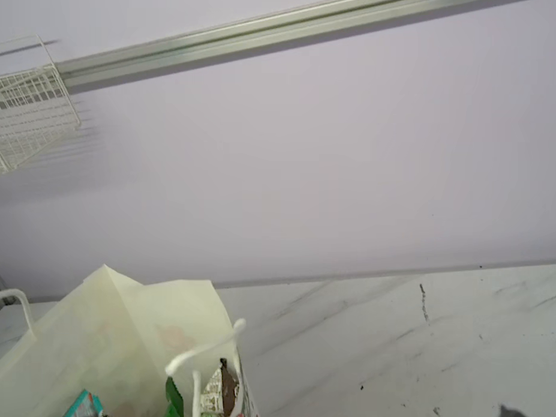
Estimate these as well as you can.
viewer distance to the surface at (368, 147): 58.1 centimeters
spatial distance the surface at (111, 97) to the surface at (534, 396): 67.0 centimeters
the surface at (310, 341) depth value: 59.0 centimeters
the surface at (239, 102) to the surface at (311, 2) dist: 16.4 centimeters
